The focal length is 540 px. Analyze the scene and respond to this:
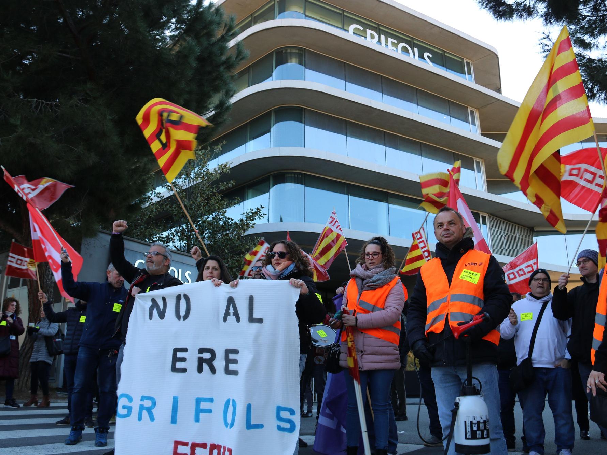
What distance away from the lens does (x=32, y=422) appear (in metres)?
7.24

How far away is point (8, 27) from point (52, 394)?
810 centimetres

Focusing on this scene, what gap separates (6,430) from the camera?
6185 millimetres

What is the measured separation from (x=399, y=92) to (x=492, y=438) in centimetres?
2376

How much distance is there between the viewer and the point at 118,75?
40.0ft

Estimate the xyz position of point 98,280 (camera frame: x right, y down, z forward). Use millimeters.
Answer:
(-4964, 1272, 13176)

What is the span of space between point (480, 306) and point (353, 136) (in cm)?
2025

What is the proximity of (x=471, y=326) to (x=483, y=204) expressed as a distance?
2396 cm

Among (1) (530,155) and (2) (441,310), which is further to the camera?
(1) (530,155)

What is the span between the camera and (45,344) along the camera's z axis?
9366mm

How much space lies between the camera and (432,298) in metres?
3.79

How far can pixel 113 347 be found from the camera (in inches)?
222

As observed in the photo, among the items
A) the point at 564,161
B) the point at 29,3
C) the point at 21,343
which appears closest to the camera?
the point at 564,161

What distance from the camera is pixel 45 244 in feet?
26.6

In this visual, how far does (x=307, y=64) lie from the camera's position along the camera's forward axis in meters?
23.1

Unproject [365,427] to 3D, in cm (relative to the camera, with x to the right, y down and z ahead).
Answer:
(45, 147, 397)

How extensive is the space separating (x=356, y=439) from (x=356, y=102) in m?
19.6

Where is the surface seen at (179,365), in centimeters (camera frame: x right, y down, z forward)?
(-93, 102, 405)

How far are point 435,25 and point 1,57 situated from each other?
69.0ft

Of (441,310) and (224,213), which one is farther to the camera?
(224,213)

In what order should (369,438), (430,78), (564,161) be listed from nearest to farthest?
(369,438), (564,161), (430,78)

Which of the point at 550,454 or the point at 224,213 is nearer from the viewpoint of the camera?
the point at 550,454

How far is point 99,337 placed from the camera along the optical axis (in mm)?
5624
